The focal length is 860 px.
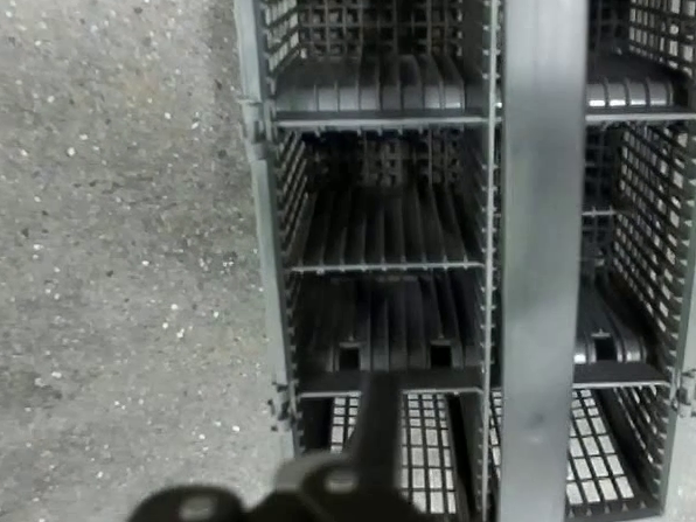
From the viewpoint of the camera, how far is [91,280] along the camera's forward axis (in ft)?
1.366

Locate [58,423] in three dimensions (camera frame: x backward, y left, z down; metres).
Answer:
(-0.443, 0.144, 0.082)

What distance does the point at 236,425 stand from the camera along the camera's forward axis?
0.441 metres

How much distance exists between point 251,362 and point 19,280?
11.3 centimetres

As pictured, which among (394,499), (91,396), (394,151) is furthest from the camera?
(91,396)

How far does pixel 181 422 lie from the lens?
44.1 cm

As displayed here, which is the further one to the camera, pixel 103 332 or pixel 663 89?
pixel 103 332

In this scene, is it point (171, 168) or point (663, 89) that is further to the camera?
point (171, 168)

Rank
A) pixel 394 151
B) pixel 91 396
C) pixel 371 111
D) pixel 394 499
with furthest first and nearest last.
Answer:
pixel 91 396
pixel 394 151
pixel 371 111
pixel 394 499

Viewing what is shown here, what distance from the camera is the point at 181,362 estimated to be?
43.0cm

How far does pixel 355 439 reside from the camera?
0.436 ft

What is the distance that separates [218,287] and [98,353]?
0.228 ft

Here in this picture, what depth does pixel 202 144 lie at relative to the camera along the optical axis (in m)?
0.392

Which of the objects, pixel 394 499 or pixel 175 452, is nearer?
pixel 394 499

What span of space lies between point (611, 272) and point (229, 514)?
0.908 ft

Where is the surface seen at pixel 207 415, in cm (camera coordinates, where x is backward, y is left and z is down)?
(-43.9, 7.1, 7.9)

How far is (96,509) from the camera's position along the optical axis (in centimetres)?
46.1

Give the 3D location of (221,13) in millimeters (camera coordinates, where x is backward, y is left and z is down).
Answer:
(-373, 52, -103)

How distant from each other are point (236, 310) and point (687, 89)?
23.6cm

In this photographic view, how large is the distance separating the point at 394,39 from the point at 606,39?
0.087 metres

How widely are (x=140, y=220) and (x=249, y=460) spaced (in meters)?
0.136

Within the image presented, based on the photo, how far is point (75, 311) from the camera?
42.3 centimetres

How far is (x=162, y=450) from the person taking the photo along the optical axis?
1.467 feet
